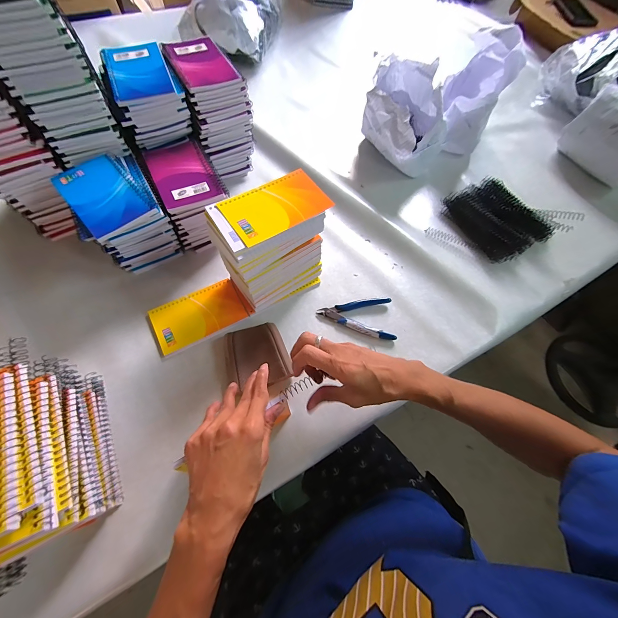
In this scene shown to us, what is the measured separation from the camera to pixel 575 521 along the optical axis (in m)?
0.245

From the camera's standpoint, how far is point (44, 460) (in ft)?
0.818

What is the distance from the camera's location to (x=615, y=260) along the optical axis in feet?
1.819

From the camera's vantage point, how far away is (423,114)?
58.9 centimetres

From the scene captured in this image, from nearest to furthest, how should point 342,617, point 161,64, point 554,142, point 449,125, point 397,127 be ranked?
1. point 342,617
2. point 161,64
3. point 397,127
4. point 449,125
5. point 554,142

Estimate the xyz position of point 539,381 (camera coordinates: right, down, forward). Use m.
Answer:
(1.084, 0.340, 1.325)

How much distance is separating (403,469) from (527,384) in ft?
3.876

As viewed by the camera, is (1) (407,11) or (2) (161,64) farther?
(1) (407,11)

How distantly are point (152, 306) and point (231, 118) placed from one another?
339mm

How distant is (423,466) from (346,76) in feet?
4.594

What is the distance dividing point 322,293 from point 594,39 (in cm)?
95.8

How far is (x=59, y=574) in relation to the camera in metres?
0.293

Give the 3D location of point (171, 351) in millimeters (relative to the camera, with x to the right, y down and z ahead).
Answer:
(-200, 61, 408)

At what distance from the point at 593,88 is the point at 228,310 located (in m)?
0.946

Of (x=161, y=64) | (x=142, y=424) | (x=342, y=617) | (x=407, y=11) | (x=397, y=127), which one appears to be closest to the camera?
(x=342, y=617)

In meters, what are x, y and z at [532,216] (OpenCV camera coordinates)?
(0.428, -0.177, 0.539)

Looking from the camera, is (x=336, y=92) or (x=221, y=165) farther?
(x=336, y=92)

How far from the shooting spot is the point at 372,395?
293 millimetres

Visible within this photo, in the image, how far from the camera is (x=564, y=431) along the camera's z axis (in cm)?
30.9

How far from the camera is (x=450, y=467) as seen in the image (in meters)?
1.160

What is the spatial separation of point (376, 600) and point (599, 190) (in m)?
0.857

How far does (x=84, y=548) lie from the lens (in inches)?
11.99

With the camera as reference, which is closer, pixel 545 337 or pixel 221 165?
pixel 221 165
